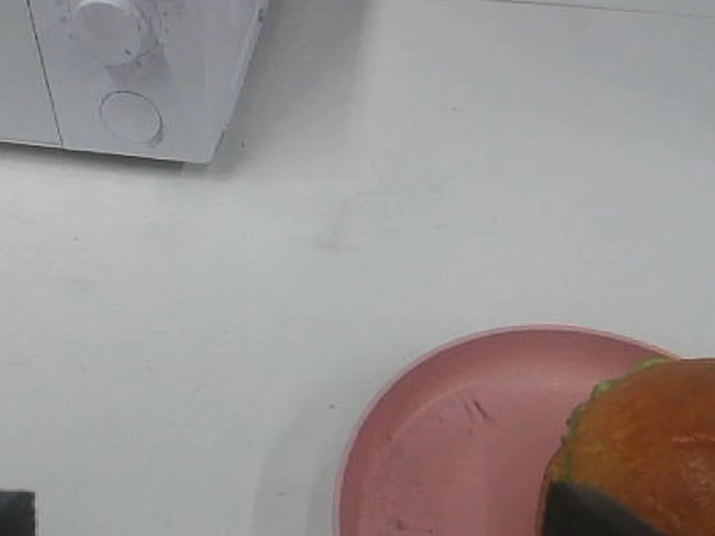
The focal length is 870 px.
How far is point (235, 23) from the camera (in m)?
0.531
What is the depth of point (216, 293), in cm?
47.7
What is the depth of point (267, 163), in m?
0.550
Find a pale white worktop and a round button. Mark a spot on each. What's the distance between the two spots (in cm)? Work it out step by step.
Pale white worktop: at (76, 340), depth ≈ 45.4 cm
Round button: at (134, 118), depth ≈ 50.3 cm
Gap in the image plane ≈ 12.9 cm
Depth gap = 50.3 - 45.4 = 4.9 cm
Distance = sqrt(gap in the image plane^2 + depth gap^2) = sqrt(12.9^2 + 4.9^2) = 13.8 cm
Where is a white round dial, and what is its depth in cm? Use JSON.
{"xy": [111, 21], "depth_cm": 43.9}
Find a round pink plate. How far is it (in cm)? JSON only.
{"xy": [430, 531], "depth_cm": 38.0}
